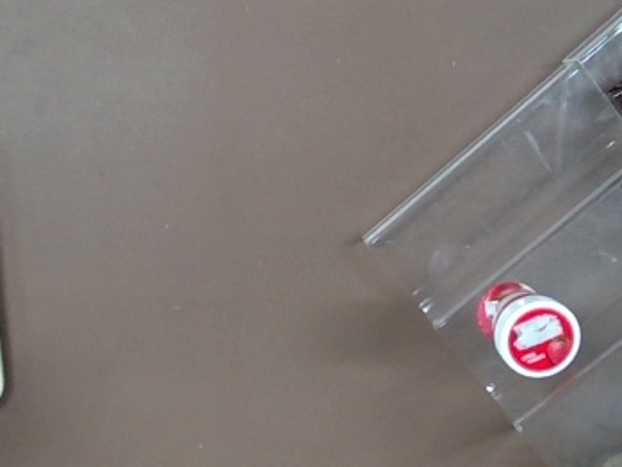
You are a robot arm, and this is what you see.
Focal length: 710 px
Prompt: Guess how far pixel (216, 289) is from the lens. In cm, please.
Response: Around 62.6 cm

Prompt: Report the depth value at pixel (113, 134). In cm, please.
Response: Around 61.4 cm

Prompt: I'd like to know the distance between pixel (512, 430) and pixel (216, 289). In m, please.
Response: Around 0.300 m

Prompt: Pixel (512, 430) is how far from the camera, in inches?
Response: Around 25.1 in

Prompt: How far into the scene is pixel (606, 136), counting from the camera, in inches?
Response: Around 23.6 in

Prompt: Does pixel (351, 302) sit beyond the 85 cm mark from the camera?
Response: No

